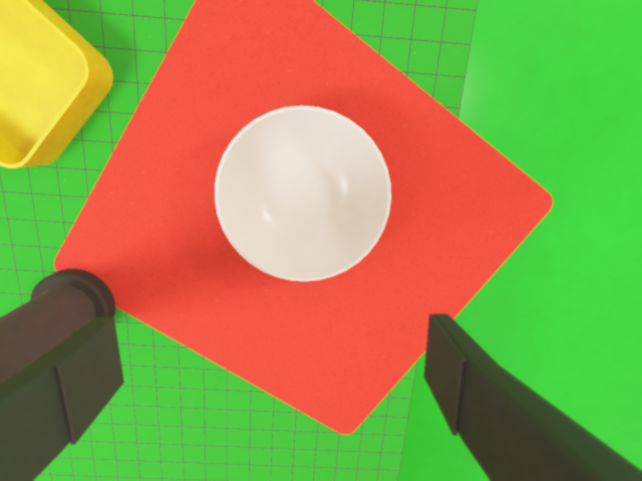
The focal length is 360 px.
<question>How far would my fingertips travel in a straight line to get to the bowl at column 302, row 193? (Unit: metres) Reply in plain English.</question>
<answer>It measures 0.322 m.</answer>
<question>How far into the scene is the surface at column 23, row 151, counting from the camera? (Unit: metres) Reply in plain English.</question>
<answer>0.393 m or so.</answer>
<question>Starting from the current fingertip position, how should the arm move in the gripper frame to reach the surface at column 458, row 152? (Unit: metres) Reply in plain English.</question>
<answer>0.178 m to the right, 0.048 m up and 0.323 m forward in the gripper frame.</answer>
